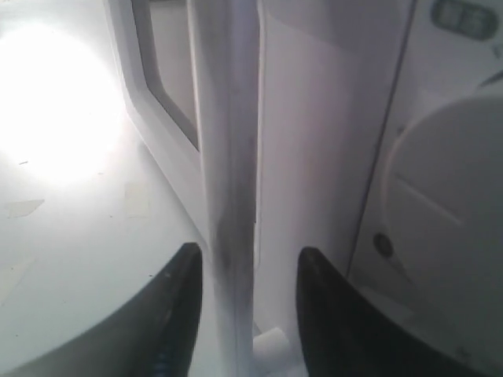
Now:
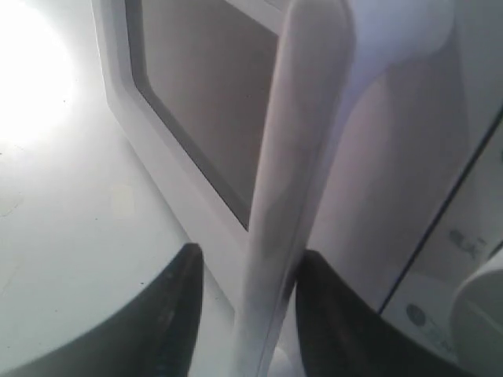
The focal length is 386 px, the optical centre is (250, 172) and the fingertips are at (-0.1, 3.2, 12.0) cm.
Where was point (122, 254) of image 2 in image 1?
[132, 248]
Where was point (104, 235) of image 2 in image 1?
[117, 231]
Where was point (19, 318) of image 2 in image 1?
[28, 311]
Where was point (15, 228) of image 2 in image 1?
[33, 227]
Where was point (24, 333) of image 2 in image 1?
[32, 326]
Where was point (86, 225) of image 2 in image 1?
[100, 222]
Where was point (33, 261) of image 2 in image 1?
[48, 257]
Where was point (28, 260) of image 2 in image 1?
[43, 256]
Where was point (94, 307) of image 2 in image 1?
[101, 300]
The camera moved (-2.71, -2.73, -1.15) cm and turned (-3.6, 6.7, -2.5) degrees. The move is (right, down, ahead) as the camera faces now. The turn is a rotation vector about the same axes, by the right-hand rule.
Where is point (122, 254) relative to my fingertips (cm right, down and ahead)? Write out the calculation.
Match in image 1: (132, 248)
Lens distortion: small
Corrected for the turn = (132, 248) rotated by (3.6, -6.7, 2.5) degrees = (79, 219)
Parallax in x = 79 - 122 = -43 px
Pixels from centre = 79 - 250 = -171 px
Depth = (focal length × move right - pixels from centre × move ahead) / parallax = (386 × (-2.71) - (-171) × (-1.15)) / (-43) = (-1046.06 - 196.65) / (-43) = -1242.71 / (-43) = 28.9 cm
Right of the camera = (x - centre x) × depth / focal length = (122 - 250) × 28.9 / 386 = -9.6 cm
Down from the camera = (y - centre y) × depth / focal length = (254 - 172) × 28.9 / 386 = 6.1 cm
From the fingertips = (right, down, depth) - fingertips = (-9.6, 6.1, 28.9) - (-0.1, 3.2, 12.0) = (-9.5, 2.9, 16.9) cm
Between the fingers? no
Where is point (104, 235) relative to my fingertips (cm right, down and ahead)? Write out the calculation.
Match in image 1: (117, 231)
Lens distortion: small
Corrected for the turn = (117, 231) rotated by (3.6, -6.7, 2.5) degrees = (63, 202)
Parallax in x = 63 - 104 = -41 px
Pixels from centre = 63 - 250 = -187 px
Depth = (focal length × move right - pixels from centre × move ahead) / parallax = (386 × (-2.71) - (-187) × (-1.15)) / (-41) = (-1046.06 - 215.05) / (-41) = -1261.11 / (-41) = 30.8 cm
Right of the camera = (x - centre x) × depth / focal length = (104 - 250) × 30.8 / 386 = -11.6 cm
Down from the camera = (y - centre y) × depth / focal length = (235 - 172) × 30.8 / 386 = 5.0 cm
From the fingertips = (right, down, depth) - fingertips = (-11.6, 5.0, 30.8) - (-0.1, 3.2, 12.0) = (-11.5, 1.8, 18.8) cm
Between the fingers? no
